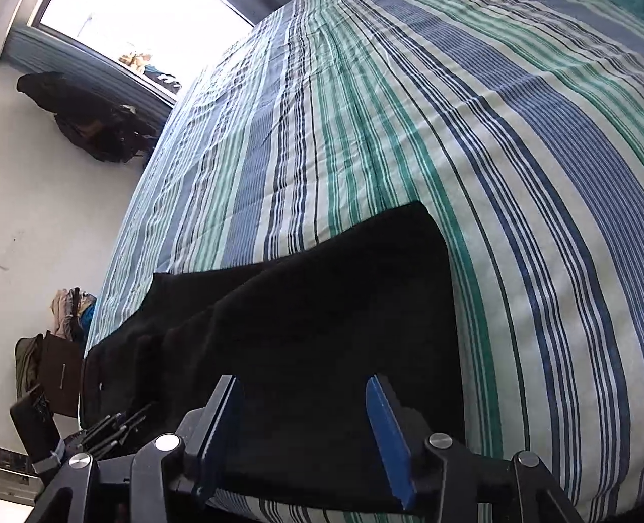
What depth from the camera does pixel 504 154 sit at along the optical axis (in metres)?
0.179

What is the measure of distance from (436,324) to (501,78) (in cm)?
24.6

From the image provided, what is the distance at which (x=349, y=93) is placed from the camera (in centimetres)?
35.0

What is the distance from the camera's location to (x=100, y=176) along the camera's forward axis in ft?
6.589

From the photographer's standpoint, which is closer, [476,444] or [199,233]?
[476,444]

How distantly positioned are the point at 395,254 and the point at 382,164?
0.371 ft

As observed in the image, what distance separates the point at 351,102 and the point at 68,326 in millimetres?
1767

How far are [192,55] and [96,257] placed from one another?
2175mm

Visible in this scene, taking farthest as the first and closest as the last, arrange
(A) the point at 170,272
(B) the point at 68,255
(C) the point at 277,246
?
(B) the point at 68,255
(A) the point at 170,272
(C) the point at 277,246

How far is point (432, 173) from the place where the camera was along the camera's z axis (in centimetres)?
21.0

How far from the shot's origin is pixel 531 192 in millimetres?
155

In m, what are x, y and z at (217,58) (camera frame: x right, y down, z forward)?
(-0.525, -1.112, 1.339)

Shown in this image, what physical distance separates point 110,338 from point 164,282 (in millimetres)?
176

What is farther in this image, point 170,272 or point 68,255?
point 68,255

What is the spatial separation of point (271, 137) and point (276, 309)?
307mm

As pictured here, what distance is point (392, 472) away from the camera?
69 millimetres

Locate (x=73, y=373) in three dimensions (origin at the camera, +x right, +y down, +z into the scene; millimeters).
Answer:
(-1271, 533, 1134)

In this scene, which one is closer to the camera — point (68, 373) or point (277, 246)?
point (277, 246)

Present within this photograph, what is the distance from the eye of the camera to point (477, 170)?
187 millimetres

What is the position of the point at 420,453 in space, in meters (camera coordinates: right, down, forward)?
(0.026, 0.048, 0.066)

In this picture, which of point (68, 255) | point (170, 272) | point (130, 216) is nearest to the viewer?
point (170, 272)

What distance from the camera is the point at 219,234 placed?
0.360 meters

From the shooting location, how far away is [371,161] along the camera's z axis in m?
0.259
